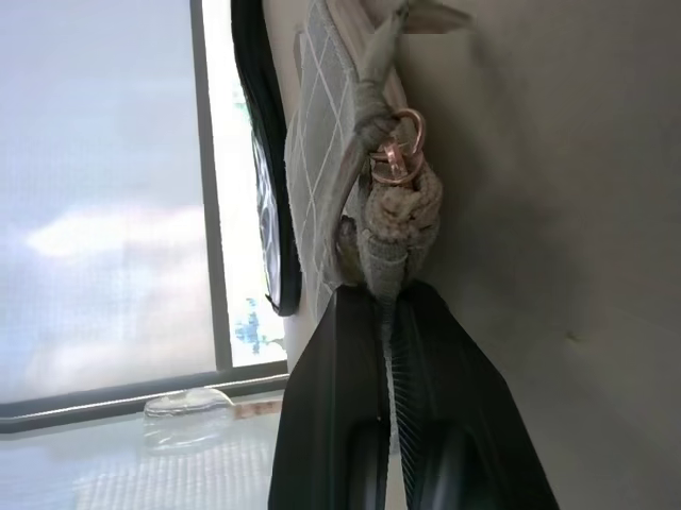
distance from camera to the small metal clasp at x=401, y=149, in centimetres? 7.5cm.
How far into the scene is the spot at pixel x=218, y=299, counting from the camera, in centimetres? 85.9cm from the camera.
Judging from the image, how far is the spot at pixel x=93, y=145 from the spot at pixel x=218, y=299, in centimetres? That's roughly 39.1cm.
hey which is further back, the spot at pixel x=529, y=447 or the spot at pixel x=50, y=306 That's the spot at pixel x=50, y=306.
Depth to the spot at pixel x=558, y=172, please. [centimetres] Estimated at 7.3cm.
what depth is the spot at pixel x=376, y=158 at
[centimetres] About 7.6cm from the camera.
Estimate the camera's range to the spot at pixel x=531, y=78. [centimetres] I'd estimate 7.6cm.
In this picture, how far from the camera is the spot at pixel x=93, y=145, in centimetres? It's roughly 81.8cm from the lens.
